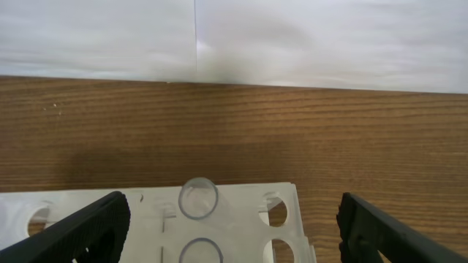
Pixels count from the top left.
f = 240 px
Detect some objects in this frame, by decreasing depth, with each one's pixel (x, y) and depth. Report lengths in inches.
white paper sheet: [413, 45], 9.7 in
white paper sheet: [117, 39], 9.1 in
clear plastic tube: [199, 199], 5.3 in

